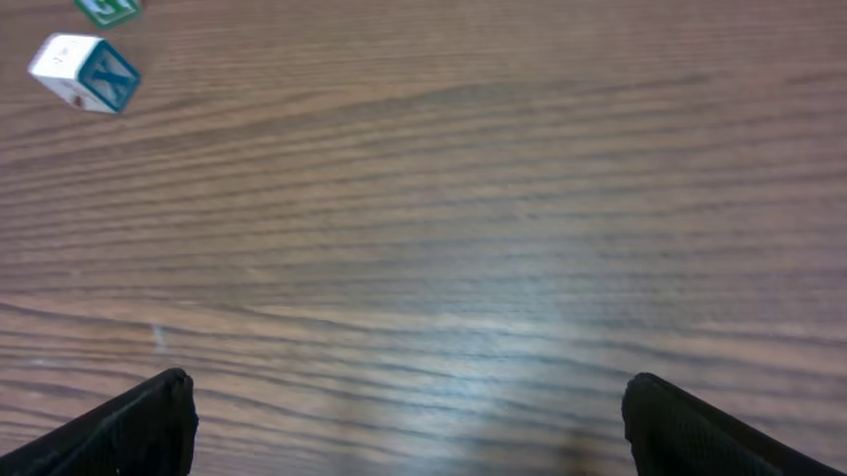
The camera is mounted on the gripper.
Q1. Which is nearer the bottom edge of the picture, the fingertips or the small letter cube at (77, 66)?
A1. The fingertips.

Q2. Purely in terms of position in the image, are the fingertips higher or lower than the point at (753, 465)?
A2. Higher.

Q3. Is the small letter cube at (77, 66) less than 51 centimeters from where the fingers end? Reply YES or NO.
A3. YES.

